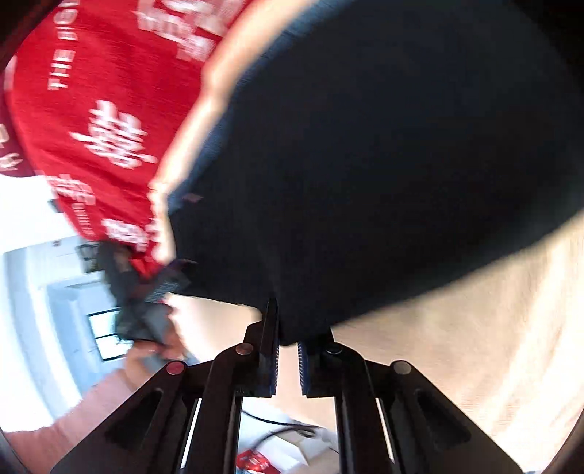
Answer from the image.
**Question:** Depth check: which is nearer the camera, the spot at <126, 111> or the spot at <449, 410>?
**Answer:** spot at <449, 410>

**Question:** What's the camera depth reading for the spot at <142, 194> in cm? Digits only.
**Answer:** 49.1

**Question:** Depth to the spot at <154, 313>, please. In cm, please. Digits only.
**Answer:** 16.9

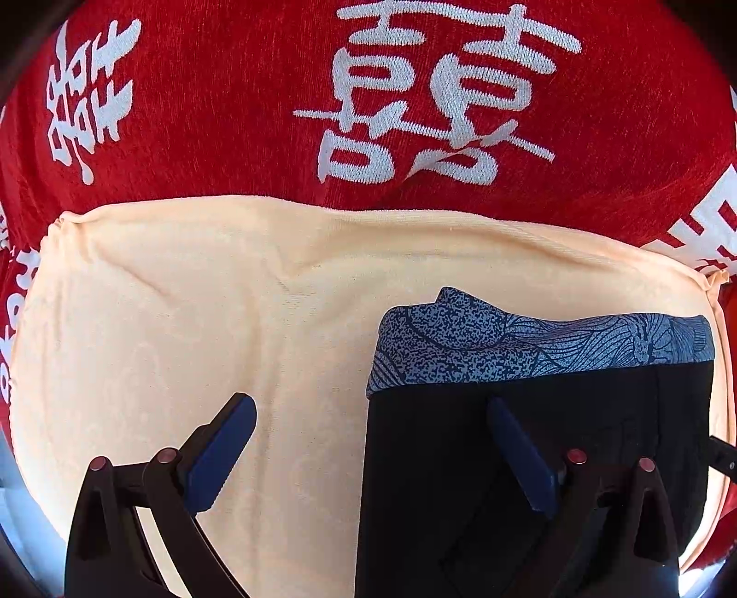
**Question:** Depth check: which is nearer the camera, the spot at <272, 494> or the spot at <179, 324>?
**Answer:** spot at <272, 494>

**Question:** What's the camera depth reading for the spot at <465, 483> in cm? Digits only.
**Answer:** 9.4

**Question:** Depth to the spot at <515, 114>, please. In cm, please. Digits only.
**Answer:** 11.3

